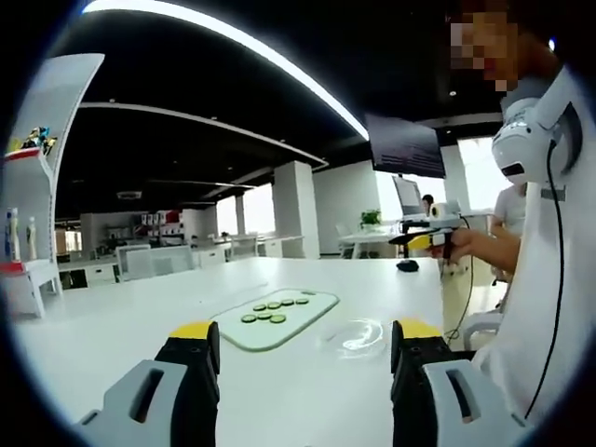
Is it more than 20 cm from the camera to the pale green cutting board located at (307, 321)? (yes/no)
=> Yes
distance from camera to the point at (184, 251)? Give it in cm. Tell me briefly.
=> Estimated at 104.0 cm.
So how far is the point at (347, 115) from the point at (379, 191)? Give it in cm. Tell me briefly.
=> That's roughly 262.9 cm.
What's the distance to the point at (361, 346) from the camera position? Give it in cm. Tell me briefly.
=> Roughly 25.2 cm.
